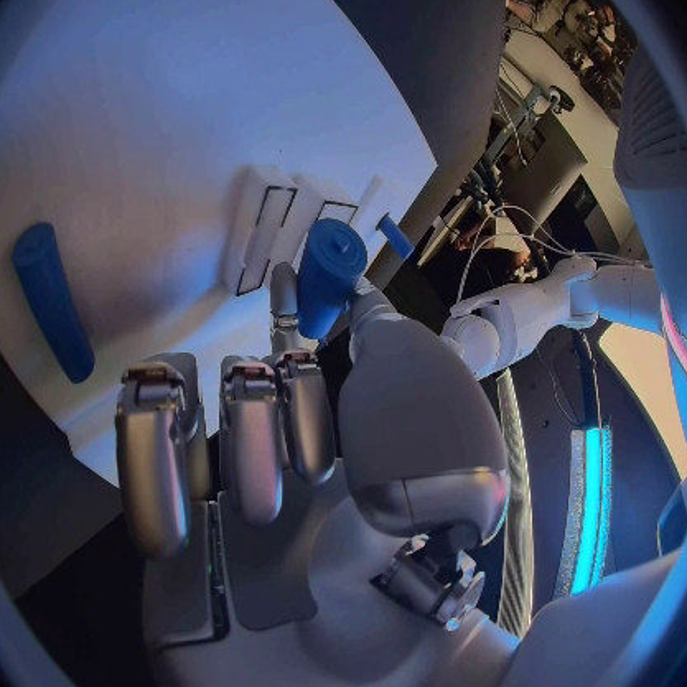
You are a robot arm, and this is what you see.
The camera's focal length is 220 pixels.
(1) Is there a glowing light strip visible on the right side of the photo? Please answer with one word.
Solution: Yes
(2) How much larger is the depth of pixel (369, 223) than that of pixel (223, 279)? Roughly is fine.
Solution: 9 cm.
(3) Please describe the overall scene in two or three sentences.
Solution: A metallic robotic hand grips a blue cylindrical object above a white work surface. White blocks with dark outlines and other blue pieces rest on the surface. A white robotic arm, cables and a glowing cyan light strip are visible to the right.
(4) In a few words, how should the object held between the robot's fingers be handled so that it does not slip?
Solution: Grip its sides firmly but gently.
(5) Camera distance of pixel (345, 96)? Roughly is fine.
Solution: 8 cm.
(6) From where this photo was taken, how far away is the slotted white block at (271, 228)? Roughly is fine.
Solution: 10 cm.
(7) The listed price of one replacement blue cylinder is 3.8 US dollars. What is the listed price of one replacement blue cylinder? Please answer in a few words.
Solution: 3.8 US dollars
